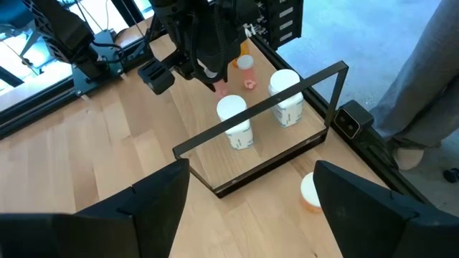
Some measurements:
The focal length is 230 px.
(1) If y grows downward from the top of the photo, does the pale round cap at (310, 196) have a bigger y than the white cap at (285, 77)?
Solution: yes
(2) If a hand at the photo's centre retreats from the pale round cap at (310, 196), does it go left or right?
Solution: left
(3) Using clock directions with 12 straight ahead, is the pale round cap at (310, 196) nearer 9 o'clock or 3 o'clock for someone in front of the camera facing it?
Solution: 9 o'clock
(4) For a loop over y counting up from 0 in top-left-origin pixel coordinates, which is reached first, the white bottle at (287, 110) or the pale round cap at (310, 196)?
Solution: the white bottle
